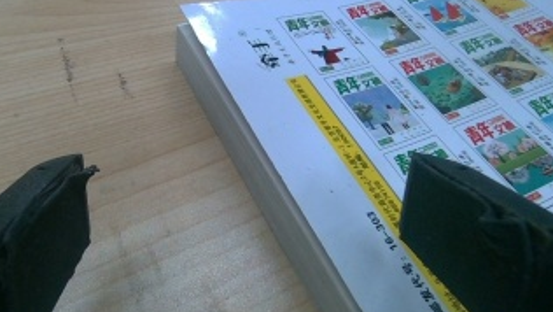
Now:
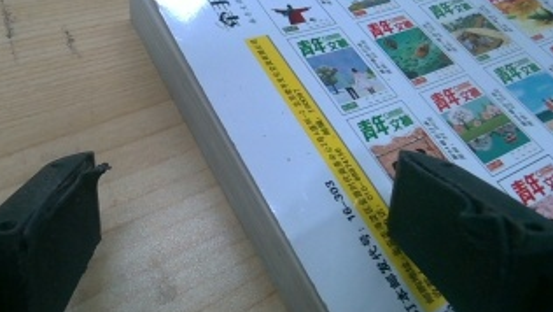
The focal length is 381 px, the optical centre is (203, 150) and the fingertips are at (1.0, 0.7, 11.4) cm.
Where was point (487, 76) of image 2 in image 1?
[521, 109]
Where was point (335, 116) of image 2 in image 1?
[372, 151]
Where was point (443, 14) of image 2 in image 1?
[474, 50]
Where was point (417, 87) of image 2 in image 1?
[450, 121]
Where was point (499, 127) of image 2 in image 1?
[536, 159]
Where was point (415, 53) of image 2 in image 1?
[447, 88]
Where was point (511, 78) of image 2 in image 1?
[547, 110]
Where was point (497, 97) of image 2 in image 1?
[533, 129]
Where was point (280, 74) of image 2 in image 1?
[319, 111]
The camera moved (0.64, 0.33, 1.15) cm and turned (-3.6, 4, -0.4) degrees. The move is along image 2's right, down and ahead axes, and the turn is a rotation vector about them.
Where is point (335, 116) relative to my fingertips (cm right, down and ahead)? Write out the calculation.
Same point in image 1: (372, 151)
Lens distortion: small
With the camera's turn undone = (372, 151) rotated by (3.6, -4, 0.4) degrees = (341, 128)
Disparity in y = 128 - 116 = 12 px
Pixels from centre = 128 - 150 = -22 px
Depth = (focal length * move down - pixels from centre * move ahead) / disparity = (381 * 0.33 - (-22) * 1.15) / 12 = (125.73 - (-25.3)) / 12 = 151.03 / 12 = 12.6 cm
Right of the camera = (x - centre x) * depth / focal length = (335 - 203) * 12.6 / 381 = 4.4 cm
Down from the camera = (y - centre y) * depth / focal length = (116 - 150) * 12.6 / 381 = -1.1 cm
Offset = (right, down, depth) - fingertips = (4.4, -1.1, 12.6) - (1.0, 0.7, 11.4) = (3.4, -1.8, 1.2) cm
Is that point where the fingertips would close? no
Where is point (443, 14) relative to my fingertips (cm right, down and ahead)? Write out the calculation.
Same point in image 1: (474, 50)
Lens distortion: small
With the camera's turn undone = (474, 50) rotated by (3.6, -4, 0.4) degrees = (441, 31)
Disparity in y = 31 - 14 = 17 px
Pixels from centre = 31 - 150 = -119 px
Depth = (focal length * move down - pixels from centre * move ahead) / disparity = (381 * 0.33 - (-119) * 1.15) / 17 = (125.73 - (-136.85)) / 17 = 262.58 / 17 = 15.4 cm
Right of the camera ~ 9.8 cm
Down from the camera ~ -5.6 cm
Offset = (right, down, depth) - fingertips = (9.8, -5.6, 15.4) - (1.0, 0.7, 11.4) = (8.8, -6.3, 4.0) cm
Is that point where the fingertips would close? no
